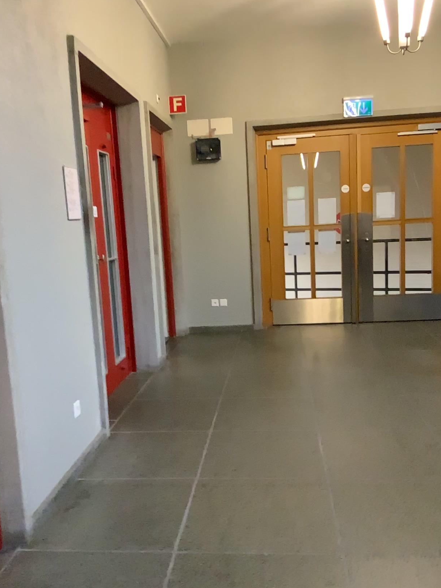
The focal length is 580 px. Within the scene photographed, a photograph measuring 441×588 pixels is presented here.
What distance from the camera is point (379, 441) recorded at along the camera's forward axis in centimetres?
344

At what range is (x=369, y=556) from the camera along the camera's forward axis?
2.32m

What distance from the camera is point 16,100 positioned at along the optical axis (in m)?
2.63

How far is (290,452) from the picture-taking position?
132 inches

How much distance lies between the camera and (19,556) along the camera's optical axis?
7.97 feet

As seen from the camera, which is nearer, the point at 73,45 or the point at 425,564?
the point at 425,564

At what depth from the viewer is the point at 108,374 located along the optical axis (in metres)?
4.59

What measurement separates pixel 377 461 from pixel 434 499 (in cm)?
46

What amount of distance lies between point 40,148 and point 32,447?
145cm

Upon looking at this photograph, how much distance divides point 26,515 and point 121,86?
3.30 meters

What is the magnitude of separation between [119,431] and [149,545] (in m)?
1.39

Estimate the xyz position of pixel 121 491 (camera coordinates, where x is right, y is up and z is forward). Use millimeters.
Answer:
(-507, -1014, 2970)

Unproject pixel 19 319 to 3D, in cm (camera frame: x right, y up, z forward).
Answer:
(-89, -11, 256)

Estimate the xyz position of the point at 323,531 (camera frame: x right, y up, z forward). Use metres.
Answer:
(0.45, -1.04, 2.52)

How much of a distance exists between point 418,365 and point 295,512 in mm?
2620

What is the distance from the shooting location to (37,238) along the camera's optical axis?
2.84 m

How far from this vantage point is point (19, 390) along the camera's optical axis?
2.51 meters

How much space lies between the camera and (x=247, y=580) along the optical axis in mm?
2195

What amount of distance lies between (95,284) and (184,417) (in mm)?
1098

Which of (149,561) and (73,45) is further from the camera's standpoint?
(73,45)
